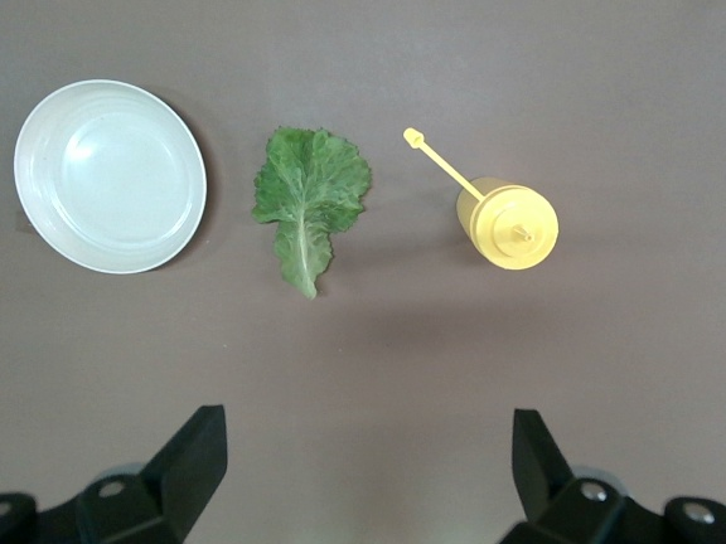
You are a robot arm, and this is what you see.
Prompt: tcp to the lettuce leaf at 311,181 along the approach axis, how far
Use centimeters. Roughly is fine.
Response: 35 centimeters

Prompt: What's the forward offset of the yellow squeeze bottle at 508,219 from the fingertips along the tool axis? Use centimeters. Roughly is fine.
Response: 19 centimeters

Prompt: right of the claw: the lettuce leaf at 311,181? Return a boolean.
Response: false

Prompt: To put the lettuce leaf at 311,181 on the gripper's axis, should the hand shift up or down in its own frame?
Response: up

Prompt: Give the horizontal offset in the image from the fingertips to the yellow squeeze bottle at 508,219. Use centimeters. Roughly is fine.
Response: 9 centimeters right

